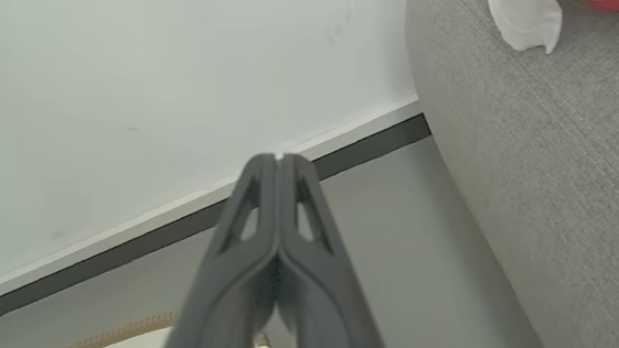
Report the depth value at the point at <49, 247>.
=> 785 mm
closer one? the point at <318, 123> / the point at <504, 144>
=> the point at <504, 144>
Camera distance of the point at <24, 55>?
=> 582 mm
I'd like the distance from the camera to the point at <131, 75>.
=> 620 mm
